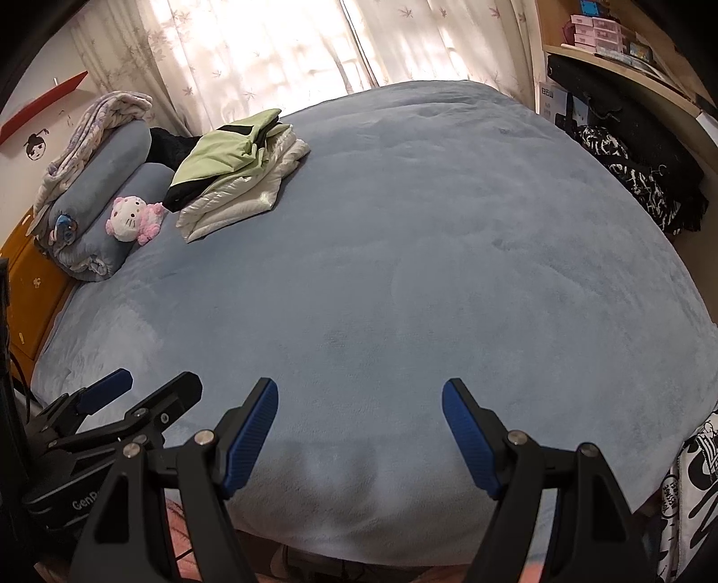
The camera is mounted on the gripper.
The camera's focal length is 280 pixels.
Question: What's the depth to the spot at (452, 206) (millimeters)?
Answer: Around 386 millimeters

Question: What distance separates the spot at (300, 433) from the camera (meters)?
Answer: Around 0.245 meters

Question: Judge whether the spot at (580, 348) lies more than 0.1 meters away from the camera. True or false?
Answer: True

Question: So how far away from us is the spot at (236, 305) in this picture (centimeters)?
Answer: Around 37.5 centimeters

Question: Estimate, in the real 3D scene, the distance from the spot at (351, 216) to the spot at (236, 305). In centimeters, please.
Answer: Around 22.6 centimeters

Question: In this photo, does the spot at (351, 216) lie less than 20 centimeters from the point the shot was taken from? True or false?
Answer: False

